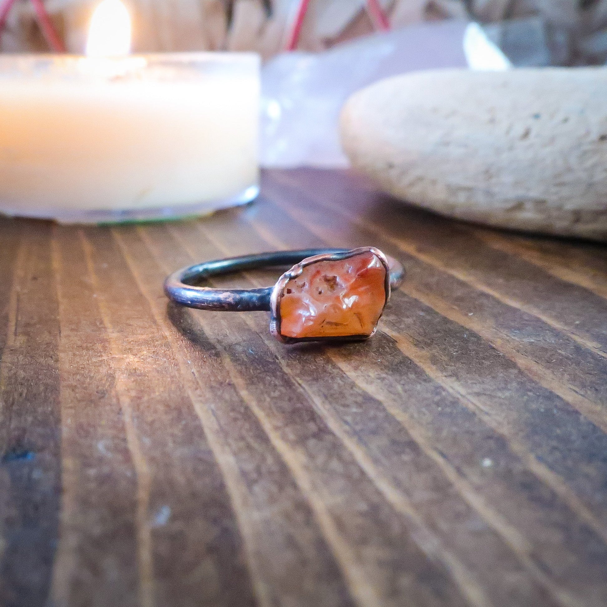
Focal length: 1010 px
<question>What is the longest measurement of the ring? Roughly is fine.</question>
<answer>2 centimeters.</answer>
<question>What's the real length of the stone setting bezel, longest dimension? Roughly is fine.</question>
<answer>1 centimeter.</answer>
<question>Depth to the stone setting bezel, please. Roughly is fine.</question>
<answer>8 centimeters.</answer>
